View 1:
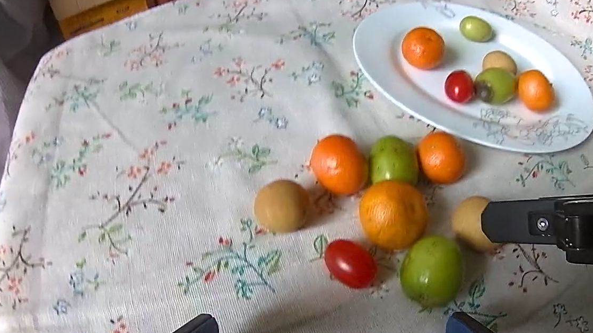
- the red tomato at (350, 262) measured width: 0.027 m
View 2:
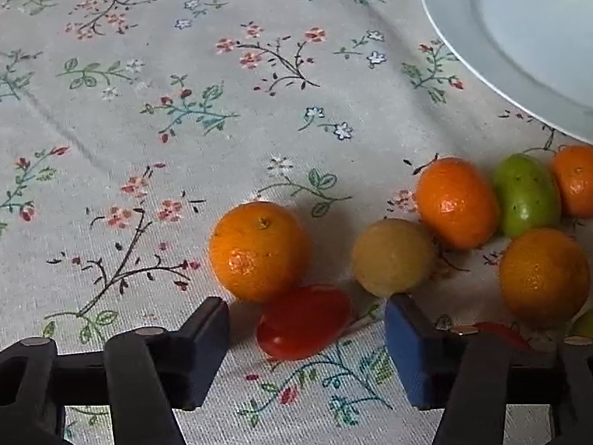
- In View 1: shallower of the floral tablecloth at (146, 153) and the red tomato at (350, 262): The red tomato
